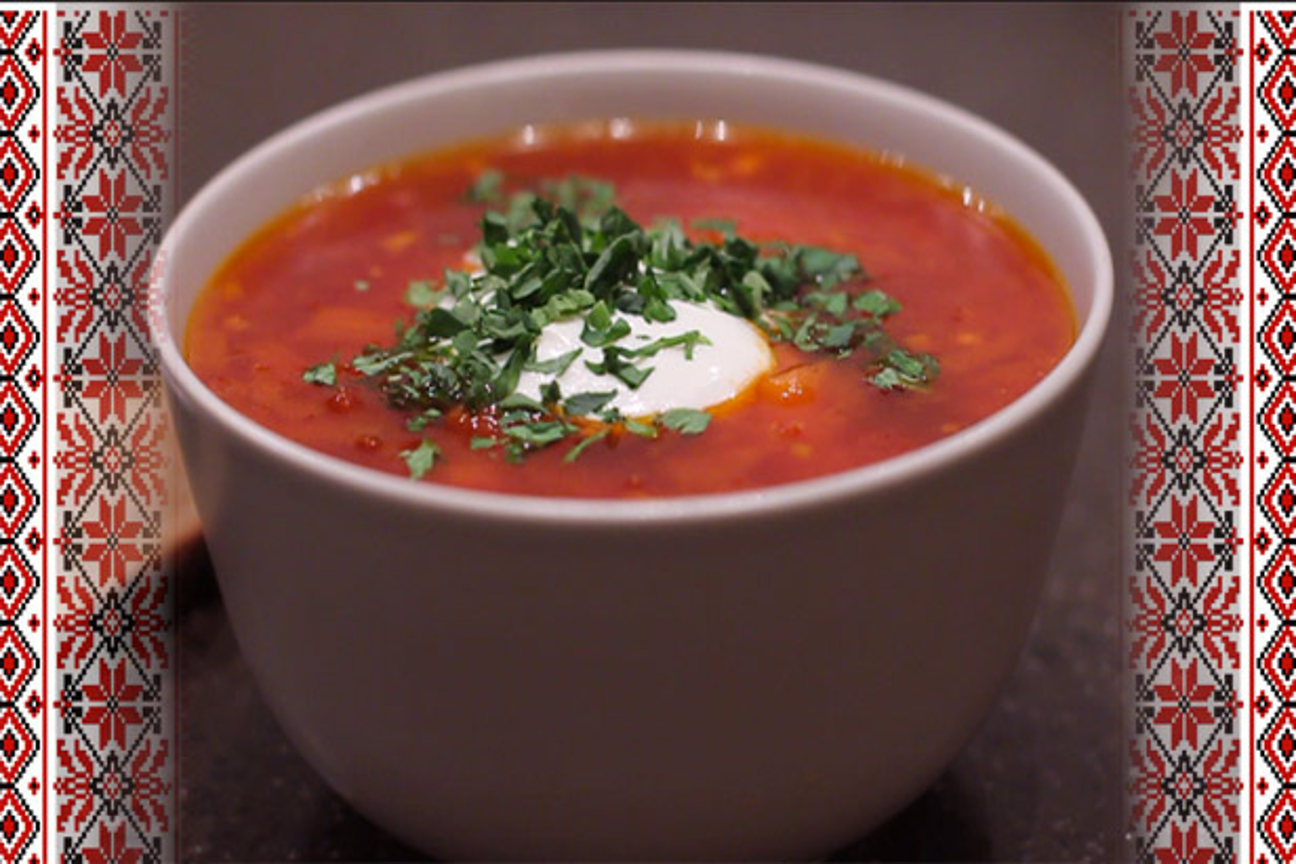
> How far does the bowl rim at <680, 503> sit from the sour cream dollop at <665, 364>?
5.2 centimeters
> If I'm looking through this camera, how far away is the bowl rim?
36.0 centimeters
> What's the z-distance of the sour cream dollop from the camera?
40.9 centimeters
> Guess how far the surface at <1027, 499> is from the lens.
38.7 centimeters
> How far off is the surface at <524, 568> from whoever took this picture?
36.4 centimeters
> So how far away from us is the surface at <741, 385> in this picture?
40.7 centimeters
